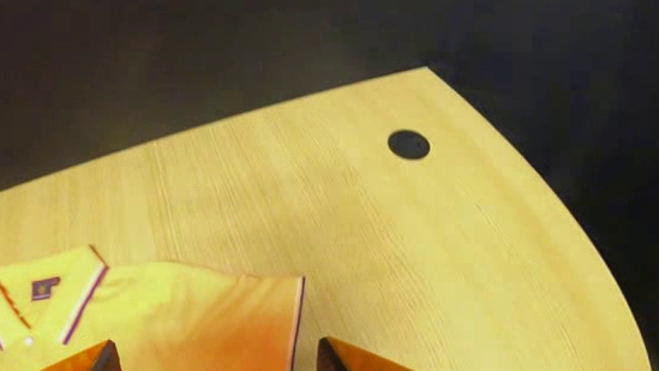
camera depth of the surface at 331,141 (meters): 0.502
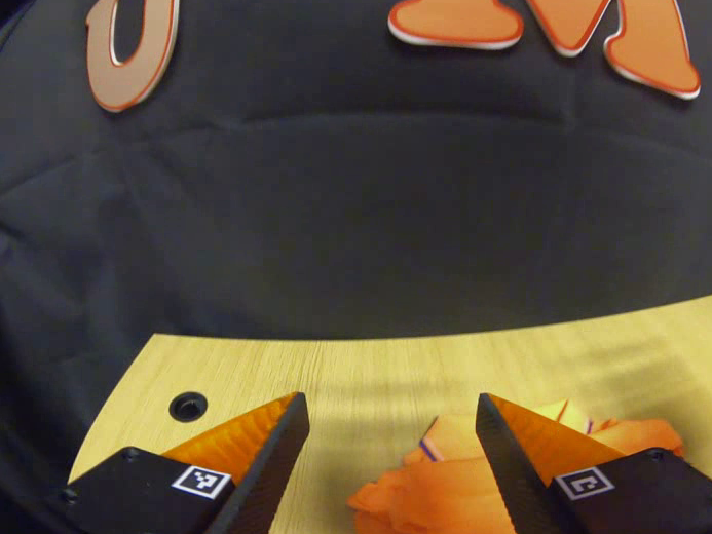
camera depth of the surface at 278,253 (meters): 0.391
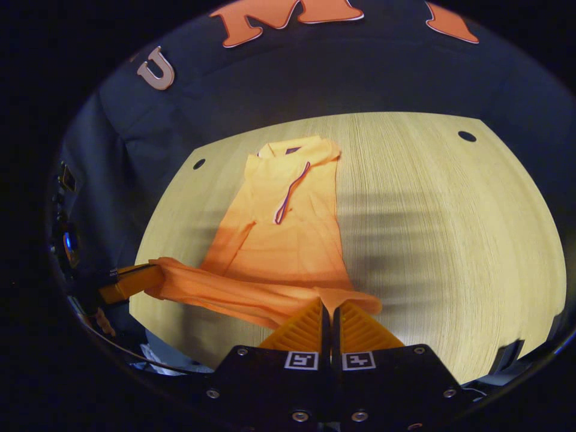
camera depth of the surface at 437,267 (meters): 0.200
